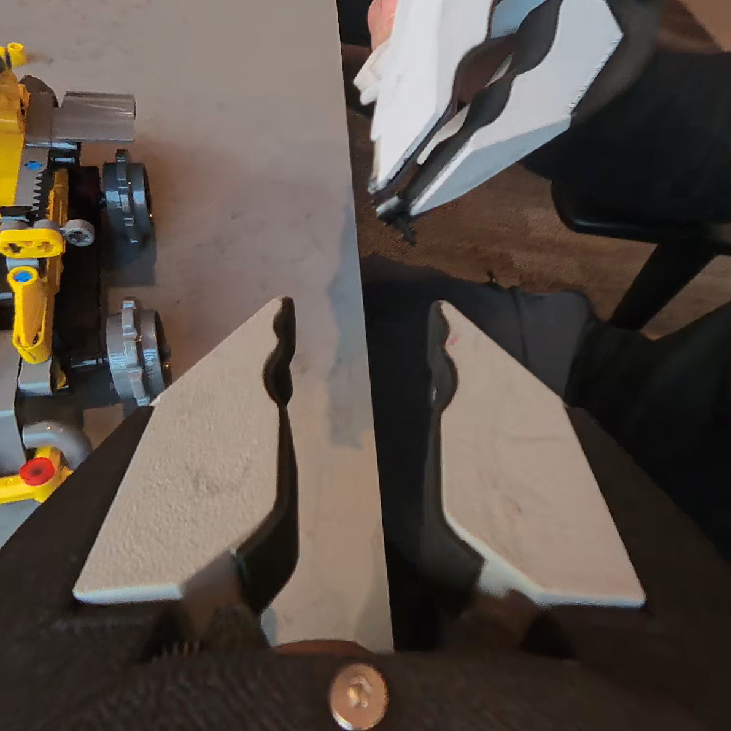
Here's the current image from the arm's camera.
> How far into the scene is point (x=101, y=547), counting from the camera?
Approximately 6.9 cm.
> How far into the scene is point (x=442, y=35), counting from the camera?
Approximately 12.4 cm.
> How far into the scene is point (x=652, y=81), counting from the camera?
Approximately 30.9 cm.
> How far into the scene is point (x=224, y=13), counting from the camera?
Approximately 34.9 cm.
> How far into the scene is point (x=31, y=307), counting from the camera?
Approximately 14.0 cm.
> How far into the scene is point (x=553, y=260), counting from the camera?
Approximately 136.8 cm.
